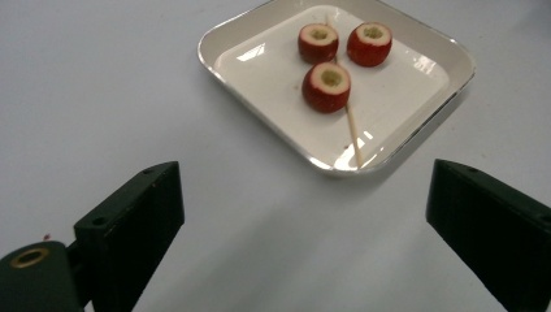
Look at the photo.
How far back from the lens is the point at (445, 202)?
8.6cm

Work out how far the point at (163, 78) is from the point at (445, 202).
18.7cm

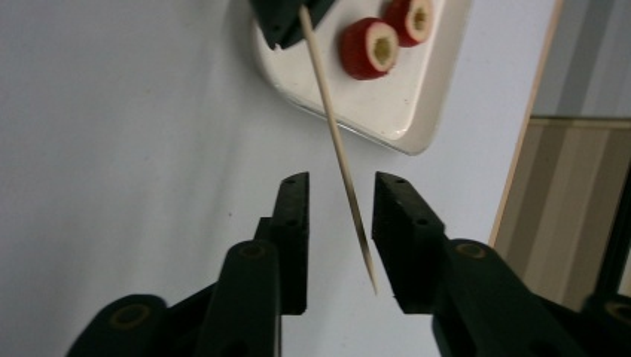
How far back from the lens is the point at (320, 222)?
19.2cm

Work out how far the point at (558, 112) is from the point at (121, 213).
155.2cm

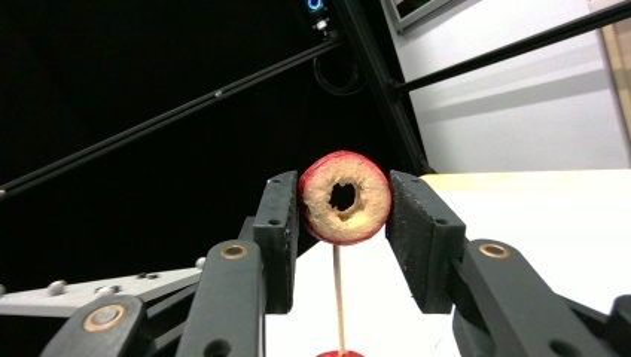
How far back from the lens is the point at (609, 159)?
122.7cm

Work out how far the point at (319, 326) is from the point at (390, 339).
9.7cm

